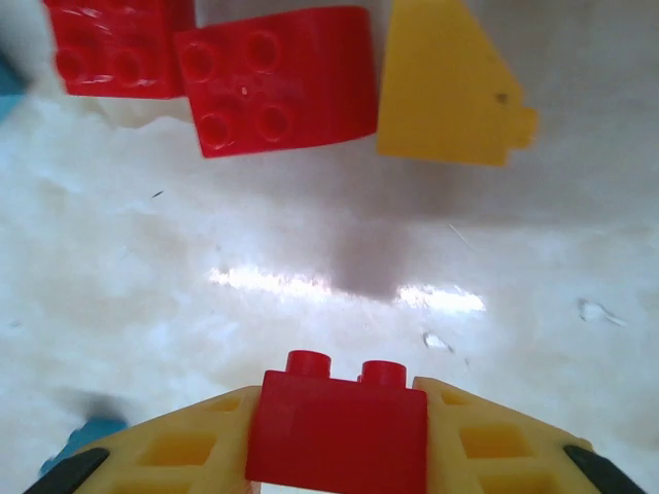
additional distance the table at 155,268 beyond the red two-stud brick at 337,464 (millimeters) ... 79
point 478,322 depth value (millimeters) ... 140
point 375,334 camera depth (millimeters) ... 149
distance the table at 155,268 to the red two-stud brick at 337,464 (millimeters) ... 108
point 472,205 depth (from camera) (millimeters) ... 124
